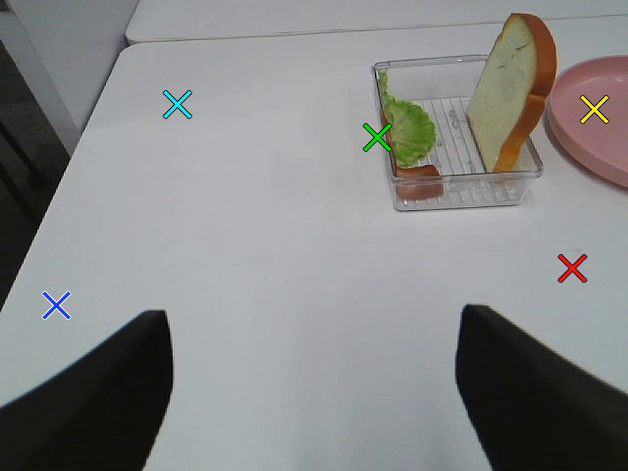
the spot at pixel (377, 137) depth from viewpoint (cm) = 54
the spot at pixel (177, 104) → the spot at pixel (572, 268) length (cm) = 47
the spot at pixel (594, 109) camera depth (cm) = 54
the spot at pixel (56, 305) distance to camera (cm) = 42
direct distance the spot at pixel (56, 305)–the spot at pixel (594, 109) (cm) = 58
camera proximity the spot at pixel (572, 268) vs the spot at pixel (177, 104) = spot at pixel (572, 268)
